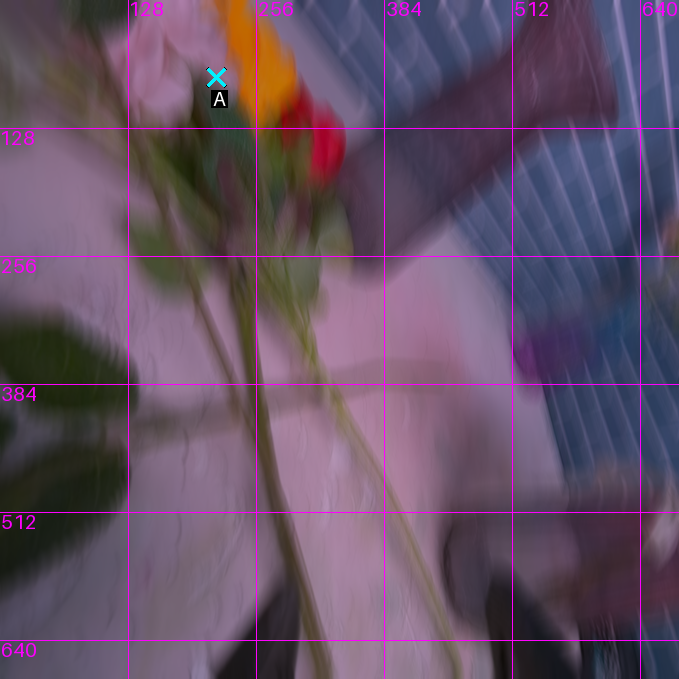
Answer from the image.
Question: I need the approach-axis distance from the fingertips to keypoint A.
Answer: Approximately 7.2 in.

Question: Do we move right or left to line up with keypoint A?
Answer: I'm going with left.

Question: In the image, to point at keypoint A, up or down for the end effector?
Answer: Nudge it up.

